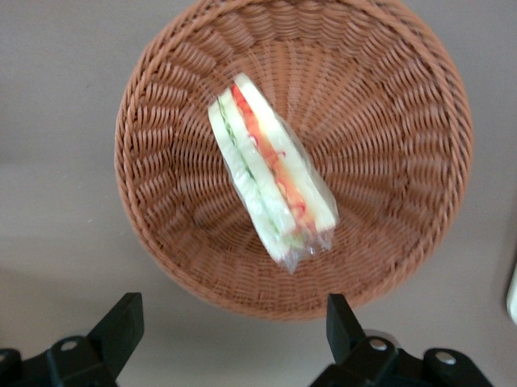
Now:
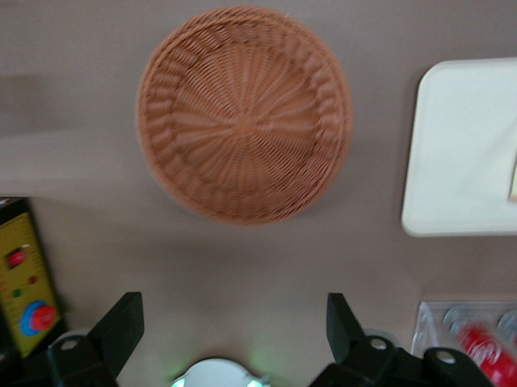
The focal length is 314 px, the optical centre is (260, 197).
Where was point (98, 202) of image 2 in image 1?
[59, 271]
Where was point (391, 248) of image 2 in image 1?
[487, 344]
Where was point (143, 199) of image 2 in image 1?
[126, 268]
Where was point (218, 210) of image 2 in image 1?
[241, 297]
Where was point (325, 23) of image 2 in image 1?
[423, 13]
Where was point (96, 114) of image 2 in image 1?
[56, 143]
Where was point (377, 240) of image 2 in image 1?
[468, 333]
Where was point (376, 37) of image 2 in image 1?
[504, 35]
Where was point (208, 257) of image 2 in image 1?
[219, 349]
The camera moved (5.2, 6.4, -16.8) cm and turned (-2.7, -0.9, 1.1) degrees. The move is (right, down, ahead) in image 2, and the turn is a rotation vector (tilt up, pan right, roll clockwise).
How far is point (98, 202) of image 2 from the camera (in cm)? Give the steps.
Match in image 1: (59, 271)
Lens distortion: small
Corrected for the turn = (59, 271) rotated by (2.7, 0.9, -1.1) degrees = (69, 259)
Parallax in y = 259 - 202 = 57 px
Pixels from centre = 259 - 197 = 62 px
Depth = (focal length * move down - pixels from centre * move ahead) / parallax = (314 * 6.4 - 62 * (-16.8)) / 57 = (2009.6 - (-1041.6)) / 57 = 3051.2 / 57 = 53.5 cm
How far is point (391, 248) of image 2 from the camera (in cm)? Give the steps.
Match in image 1: (487, 344)
Lens distortion: small
Corrected for the turn = (487, 344) rotated by (2.7, 0.9, -1.1) degrees = (492, 324)
Parallax in x = 492 - 391 = 101 px
Pixels from centre = 492 - 260 = 232 px
Depth = (focal length * move right - pixels from centre * move ahead) / parallax = (314 * 5.2 - 232 * (-16.8)) / 101 = (1632.8 - (-3897.6)) / 101 = 5530.4 / 101 = 54.8 cm
